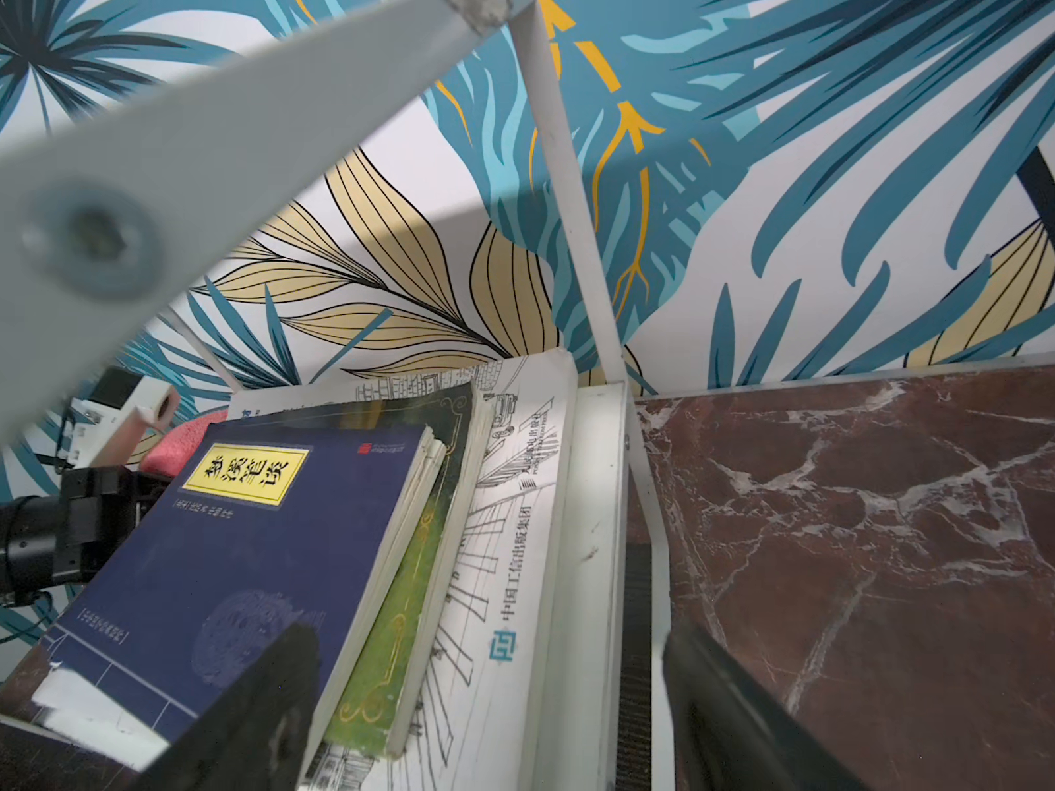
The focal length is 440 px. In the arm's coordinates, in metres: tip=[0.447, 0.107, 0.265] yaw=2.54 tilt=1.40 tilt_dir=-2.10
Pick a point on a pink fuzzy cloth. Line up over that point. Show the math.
Pink fuzzy cloth: pixel (167, 457)
Where the gripper would land: (576, 757)
Offset right in the picture ≈ -0.276 m
Offset up in the picture ≈ 0.188 m
Picture right, in the arm's axes = (cos(yaw), sin(yaw)) = (cos(2.54), sin(2.54)) = (-0.824, 0.566)
Picture up, in the arm's axes = (-sin(yaw), cos(yaw)) = (-0.566, -0.824)
Move = offset right × picture right + offset up × picture up = -0.276 × (-0.824, 0.566) + 0.188 × (-0.566, -0.824) = (0.121, -0.311) m
Target = tip + move = (0.447, 0.107) + (0.121, -0.311) = (0.568, -0.204) m
Distance to move = √(0.121² + (-0.311)²) = 0.334 m
Already lined up (within 0.02 m)? 0.334 ≥ 0.02, so no
